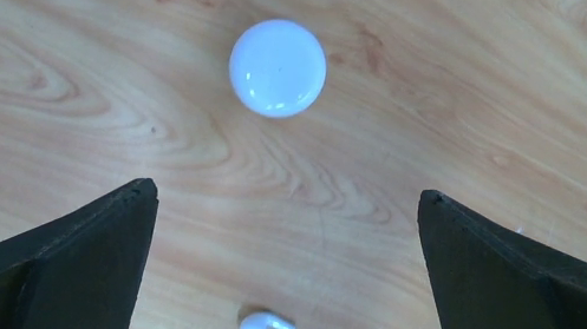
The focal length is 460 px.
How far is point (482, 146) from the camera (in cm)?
27.2
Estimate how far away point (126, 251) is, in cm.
12.5
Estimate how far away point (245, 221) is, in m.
0.260
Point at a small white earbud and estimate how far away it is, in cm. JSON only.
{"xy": [253, 328], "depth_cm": 25.8}
